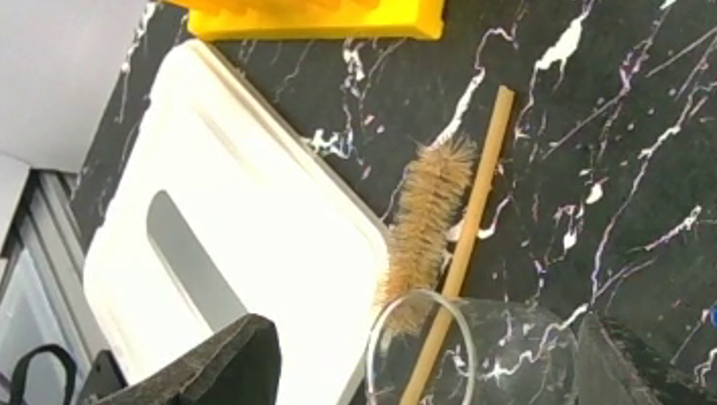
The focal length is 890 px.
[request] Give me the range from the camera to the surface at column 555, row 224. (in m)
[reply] 0.367 m.
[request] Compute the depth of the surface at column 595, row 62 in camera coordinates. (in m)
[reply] 0.362 m.
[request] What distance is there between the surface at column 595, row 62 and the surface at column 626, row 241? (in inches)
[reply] 3.1 in.
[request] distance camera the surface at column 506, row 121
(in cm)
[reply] 39.4 cm.
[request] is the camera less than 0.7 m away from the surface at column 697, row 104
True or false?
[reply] True.
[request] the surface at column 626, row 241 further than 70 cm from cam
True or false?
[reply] False.
